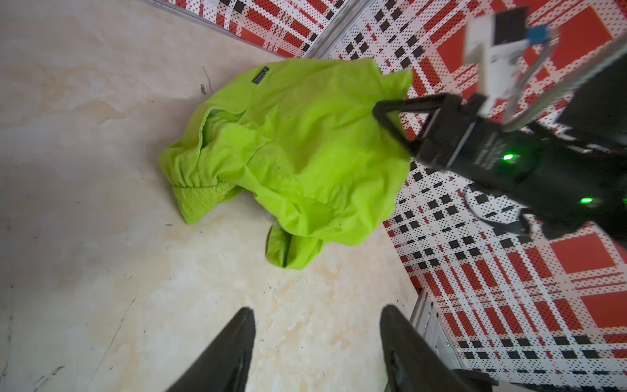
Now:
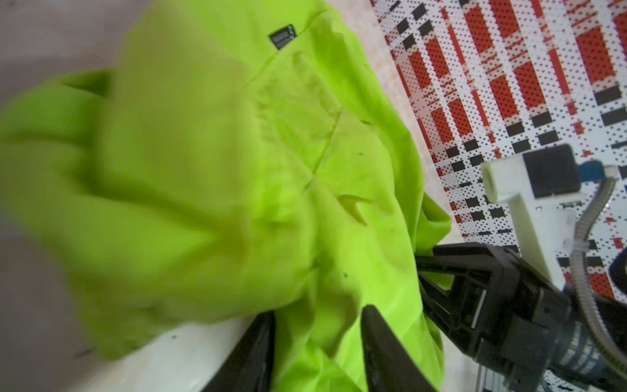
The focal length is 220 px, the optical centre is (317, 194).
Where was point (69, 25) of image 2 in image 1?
[170, 108]
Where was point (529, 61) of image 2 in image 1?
[411, 126]
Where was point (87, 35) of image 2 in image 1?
[175, 111]
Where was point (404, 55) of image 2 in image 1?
hidden
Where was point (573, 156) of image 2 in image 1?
moved
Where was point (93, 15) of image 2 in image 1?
[177, 105]
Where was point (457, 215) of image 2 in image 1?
[391, 230]
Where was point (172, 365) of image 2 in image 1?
[198, 241]
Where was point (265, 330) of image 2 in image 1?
on the gripper
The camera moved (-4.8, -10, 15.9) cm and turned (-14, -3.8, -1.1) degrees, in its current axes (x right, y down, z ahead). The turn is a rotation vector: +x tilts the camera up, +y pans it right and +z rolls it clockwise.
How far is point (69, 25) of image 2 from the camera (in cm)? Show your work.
In image 1: (170, 108)
Lens distortion: small, but non-square pixels can throw off triangulation
Estimated depth ≈ 11.4 cm
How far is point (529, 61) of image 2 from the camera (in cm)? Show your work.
In image 1: (411, 126)
Lens distortion: small, but non-square pixels can throw off triangulation
Estimated depth ≈ 34.9 cm
